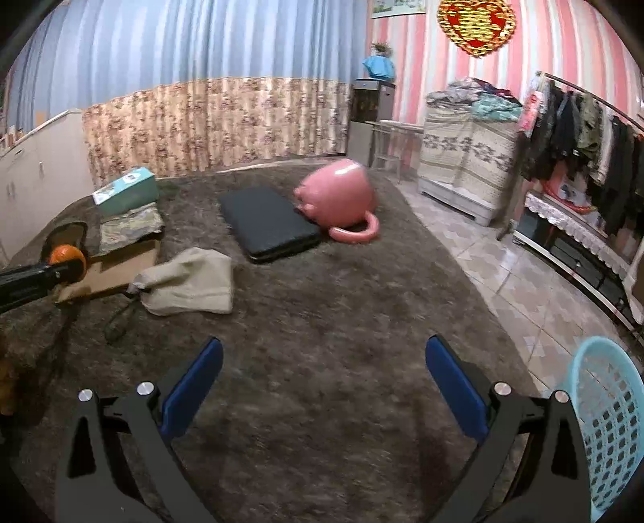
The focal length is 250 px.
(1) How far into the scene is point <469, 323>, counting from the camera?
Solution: It's about 17.5 cm away.
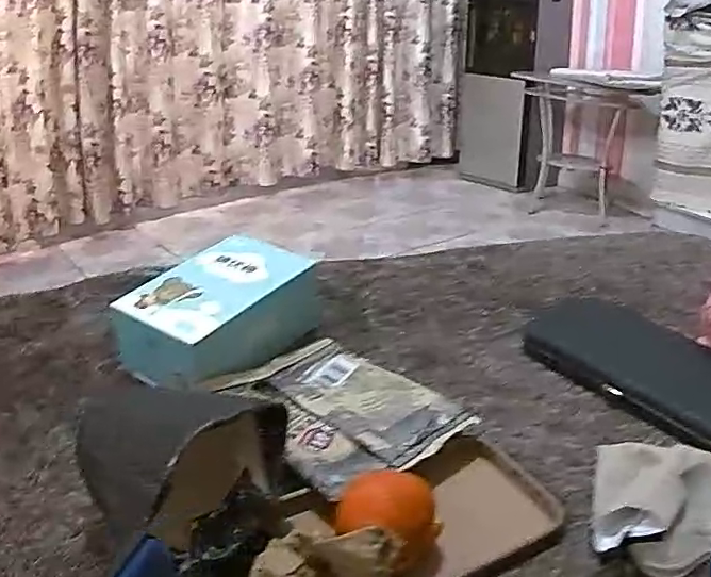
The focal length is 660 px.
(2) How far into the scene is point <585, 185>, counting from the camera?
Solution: It's about 270.0 cm away.
